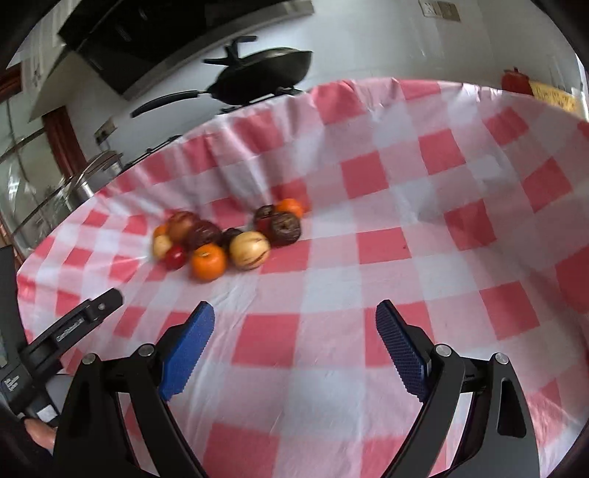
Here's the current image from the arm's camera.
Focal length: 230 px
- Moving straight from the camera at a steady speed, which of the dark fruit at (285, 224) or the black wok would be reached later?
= the black wok
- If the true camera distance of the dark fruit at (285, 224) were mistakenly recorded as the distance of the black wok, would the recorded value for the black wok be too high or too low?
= too low
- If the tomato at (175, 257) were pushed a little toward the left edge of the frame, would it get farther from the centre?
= yes
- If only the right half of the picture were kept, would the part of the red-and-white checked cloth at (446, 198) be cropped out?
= no
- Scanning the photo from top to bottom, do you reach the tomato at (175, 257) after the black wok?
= yes
